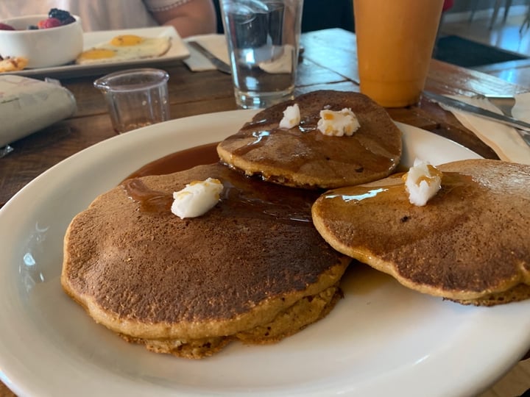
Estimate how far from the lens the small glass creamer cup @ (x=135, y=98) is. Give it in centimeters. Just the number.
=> 56.7
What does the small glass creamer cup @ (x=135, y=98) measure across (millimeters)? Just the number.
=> 55
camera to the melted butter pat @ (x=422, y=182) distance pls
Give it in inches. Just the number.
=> 15.6
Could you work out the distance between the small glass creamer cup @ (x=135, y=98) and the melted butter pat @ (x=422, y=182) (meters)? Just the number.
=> 0.278
